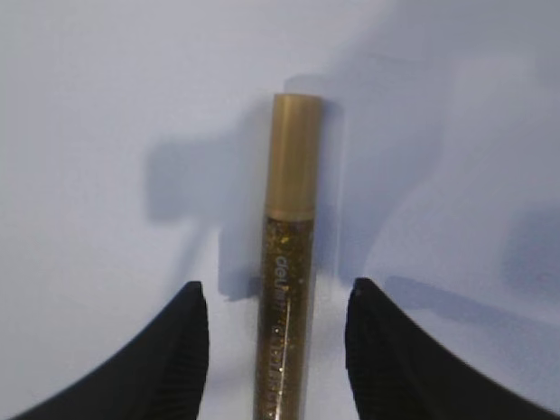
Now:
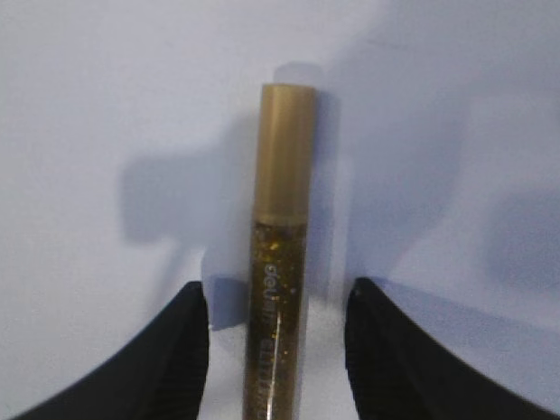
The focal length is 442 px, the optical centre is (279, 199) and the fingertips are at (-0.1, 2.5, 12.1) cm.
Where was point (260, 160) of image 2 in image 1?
[272, 161]
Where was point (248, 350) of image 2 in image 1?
[260, 336]
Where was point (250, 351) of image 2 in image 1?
[261, 338]
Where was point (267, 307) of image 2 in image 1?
[278, 295]
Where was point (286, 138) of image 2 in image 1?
[295, 142]
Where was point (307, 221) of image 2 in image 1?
[314, 217]
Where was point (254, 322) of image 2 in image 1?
[265, 309]
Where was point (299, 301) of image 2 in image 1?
[307, 290]
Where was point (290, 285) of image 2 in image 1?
[299, 275]
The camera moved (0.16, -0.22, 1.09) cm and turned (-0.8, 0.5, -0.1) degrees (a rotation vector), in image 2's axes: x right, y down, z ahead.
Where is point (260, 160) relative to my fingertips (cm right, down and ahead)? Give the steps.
Same point in image 1: (272, 161)
Lens distortion: small
Corrected for the turn = (272, 161) rotated by (0.8, -0.5, 0.1) degrees = (268, 155)
Disparity in x = 268 - 260 = 8 px, too small to triangulate
Depth by eye ≈ 10.6 cm
Right of the camera = (x - centre x) * depth / focal length = (260 - 279) * 10.6 / 442 = -0.5 cm
Down from the camera = (y - centre y) * depth / focal length = (160 - 199) * 10.6 / 442 = -0.9 cm
Offset = (right, down, depth) - fingertips = (-0.5, -0.9, 10.6) - (-0.1, 2.5, 12.1) = (-0.4, -3.4, -1.5) cm
Is that point where the fingertips would close? no
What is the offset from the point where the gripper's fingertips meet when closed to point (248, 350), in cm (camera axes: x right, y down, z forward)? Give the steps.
Same point in image 1: (260, 336)
Lens distortion: small
Corrected for the turn = (260, 336) rotated by (0.8, -0.5, 0.1) degrees = (256, 329)
Disparity in y = 329 - 350 = -21 px
Pixels from centre = 329 - 199 = 130 px
Depth = (focal length * move down - pixels from centre * move ahead) / disparity = (442 * (-0.22) - 130 * 1.09) / (-21) = (-97.24 - 141.7) / (-21) = -238.94 / (-21) = 11.4 cm
Right of the camera = (x - centre x) * depth / focal length = (248 - 279) * 11.4 / 442 = -0.8 cm
Down from the camera = (y - centre y) * depth / focal length = (350 - 199) * 11.4 / 442 = 3.9 cm
Offset = (right, down, depth) - fingertips = (-0.8, 3.9, 11.4) - (-0.1, 2.5, 12.1) = (-0.7, 1.4, -0.7) cm
Is that point where the fingertips would close? yes
